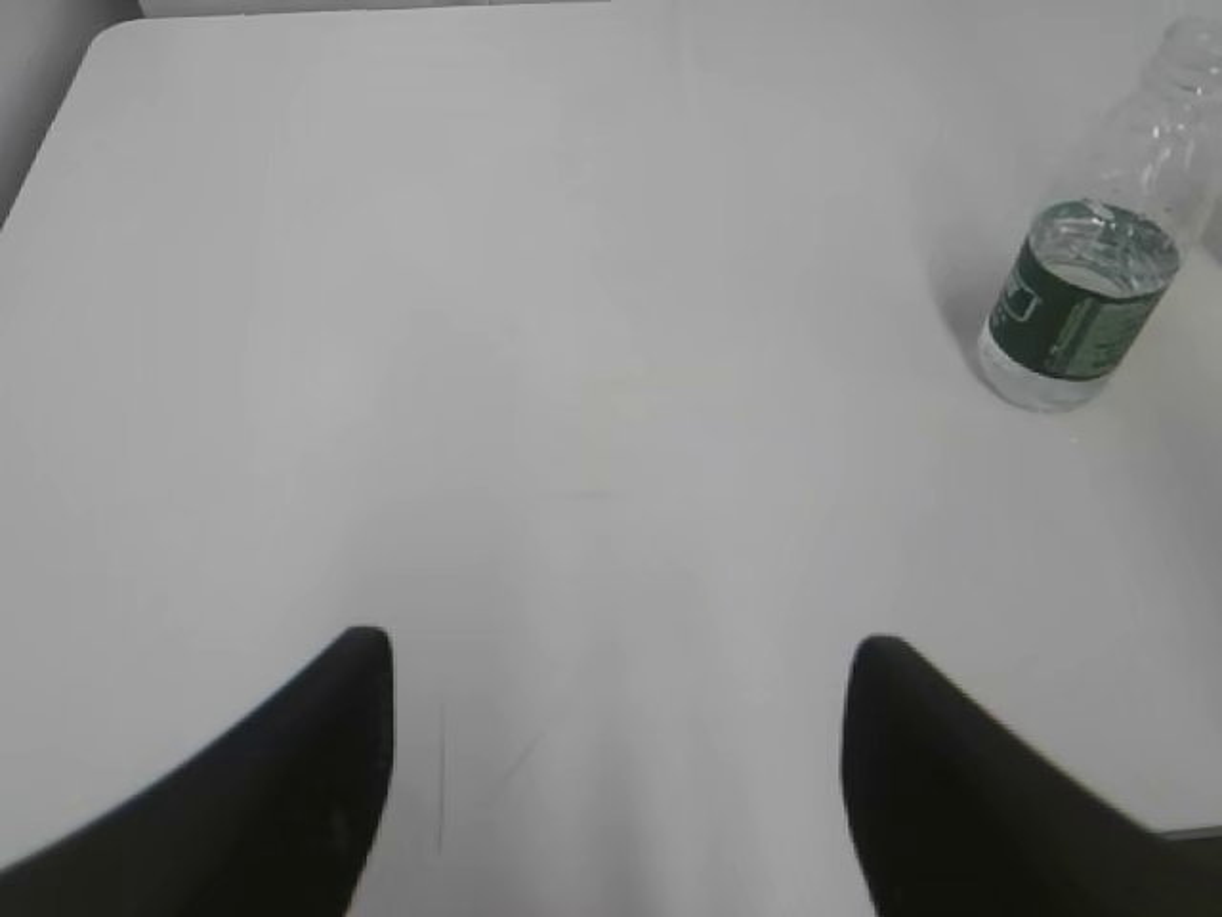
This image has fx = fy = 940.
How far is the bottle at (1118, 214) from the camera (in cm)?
33.1
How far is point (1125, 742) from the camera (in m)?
0.337
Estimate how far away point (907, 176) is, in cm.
53.0
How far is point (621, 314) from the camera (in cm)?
47.2
